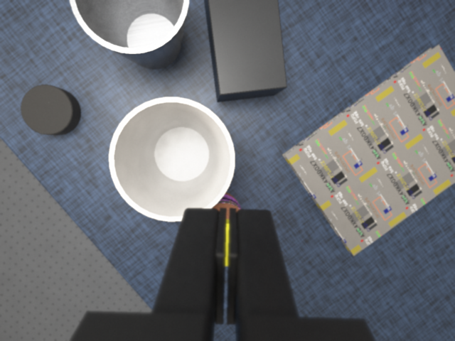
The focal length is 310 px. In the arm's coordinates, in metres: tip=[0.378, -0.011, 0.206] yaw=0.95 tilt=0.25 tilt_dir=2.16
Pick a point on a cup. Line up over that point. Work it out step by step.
Cup: at (171, 158)
Going straight down, the gripper lands at: (212, 182)
Error right in the picture ≈ -0.038 m
Error up in the picture ≈ 0.016 m
Picture right, in the arm's axes = (cos(yaw), sin(yaw)) = (cos(0.95), sin(0.95)) = (0.582, 0.813)
Picture up, in the arm's axes = (-sin(yaw), cos(yaw)) = (-0.813, 0.582)
Move = error right × picture right + error up × picture up = -0.038 × (0.582, 0.813) + 0.016 × (-0.813, 0.582) = (-0.035, -0.022) m
New position = tip + move = (0.378, -0.011) + (-0.035, -0.022) = (0.343, -0.033) m
Distance to move = √((-0.035)² + (-0.022)²) = 0.041 m
Lined up before the move (within 0.02 m)? 0.041 ≥ 0.02, so no
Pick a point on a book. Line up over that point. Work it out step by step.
Book: at (383, 152)
Going straight down, the gripper lands at: (212, 182)
Error right in the picture ≈ 0.171 m
Error up in the picture ≈ 0.025 m
Picture right, in the arm's axes = (cos(yaw), sin(yaw)) = (cos(0.95), sin(0.95)) = (0.582, 0.813)
Picture up, in the arm's axes = (-sin(yaw), cos(yaw)) = (-0.813, 0.582)
Move = error right × picture right + error up × picture up = 0.171 × (0.582, 0.813) + 0.025 × (-0.813, 0.582) = (0.079, 0.154) m
New position = tip + move = (0.378, -0.011) + (0.079, 0.154) = (0.457, 0.143) m
Distance to move = √(0.079² + 0.154²) = 0.173 m
Lined up before the move (within 0.02 m)? 0.173 ≥ 0.02, so no
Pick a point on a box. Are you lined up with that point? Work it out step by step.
Box: at (245, 48)
Going straight down, the gripper lands at: (212, 182)
Error right in the picture ≈ 0.025 m
Error up in the picture ≈ 0.108 m
Picture right, in the arm's axes = (cos(yaw), sin(yaw)) = (cos(0.95), sin(0.95)) = (0.582, 0.813)
Picture up, in the arm's axes = (-sin(yaw), cos(yaw)) = (-0.813, 0.582)
Move = error right × picture right + error up × picture up = 0.025 × (0.582, 0.813) + 0.108 × (-0.813, 0.582) = (-0.073, 0.083) m
New position = tip + move = (0.378, -0.011) + (-0.073, 0.083) = (0.305, 0.072) m
Distance to move = √((-0.073)² + 0.083²) = 0.111 m
Lined up (within 0.02 m)? 0.111 ≥ 0.02, so no
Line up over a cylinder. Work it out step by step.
Cylinder: at (50, 110)
Going straight down, the gripper lands at: (212, 182)
Error right in the picture ≈ -0.141 m
Error up in the picture ≈ 0.056 m
Picture right, in the arm's axes = (cos(yaw), sin(yaw)) = (cos(0.95), sin(0.95)) = (0.582, 0.813)
Picture up, in the arm's axes = (-sin(yaw), cos(yaw)) = (-0.813, 0.582)
Move = error right × picture right + error up × picture up = -0.141 × (0.582, 0.813) + 0.056 × (-0.813, 0.582) = (-0.128, -0.082) m
New position = tip + move = (0.378, -0.011) + (-0.128, -0.082) = (0.250, -0.093) m
Distance to move = √((-0.128)² + (-0.082)²) = 0.152 m
Lined up before the move (within 0.02 m)? 0.152 ≥ 0.02, so no
